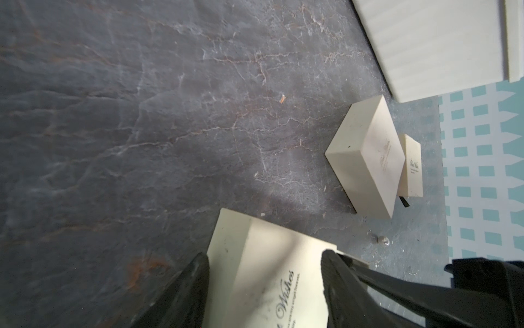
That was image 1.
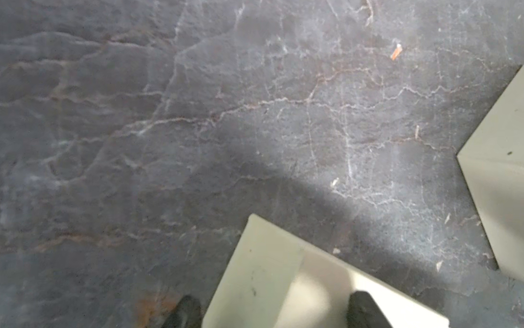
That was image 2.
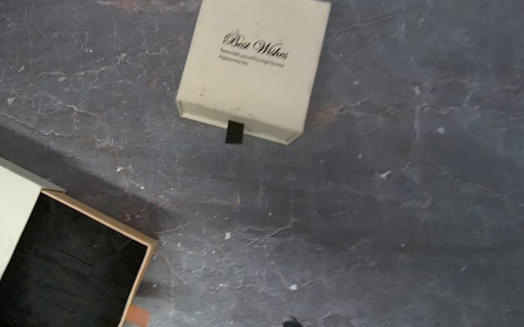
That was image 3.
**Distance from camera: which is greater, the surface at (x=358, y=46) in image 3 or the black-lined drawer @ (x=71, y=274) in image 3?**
the surface at (x=358, y=46) in image 3

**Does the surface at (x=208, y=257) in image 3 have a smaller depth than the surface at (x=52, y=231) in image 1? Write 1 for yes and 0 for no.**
0

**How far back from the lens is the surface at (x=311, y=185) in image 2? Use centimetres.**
13 centimeters

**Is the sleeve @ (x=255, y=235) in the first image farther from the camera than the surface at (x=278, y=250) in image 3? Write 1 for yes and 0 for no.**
0

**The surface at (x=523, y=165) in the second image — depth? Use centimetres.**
15 centimeters

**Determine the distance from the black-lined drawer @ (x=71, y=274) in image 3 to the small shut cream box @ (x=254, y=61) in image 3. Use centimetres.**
17 centimeters

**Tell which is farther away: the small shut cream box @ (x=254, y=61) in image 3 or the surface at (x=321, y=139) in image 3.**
the surface at (x=321, y=139) in image 3

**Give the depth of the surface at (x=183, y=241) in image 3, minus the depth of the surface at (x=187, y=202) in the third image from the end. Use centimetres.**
12 centimeters

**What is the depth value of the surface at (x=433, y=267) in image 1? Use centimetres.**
43 centimeters

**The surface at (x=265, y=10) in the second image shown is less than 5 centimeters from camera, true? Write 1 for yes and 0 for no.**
0

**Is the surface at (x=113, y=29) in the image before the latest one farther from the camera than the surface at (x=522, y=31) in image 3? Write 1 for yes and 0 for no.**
0

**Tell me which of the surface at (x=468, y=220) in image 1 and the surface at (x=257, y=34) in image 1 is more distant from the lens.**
the surface at (x=468, y=220) in image 1

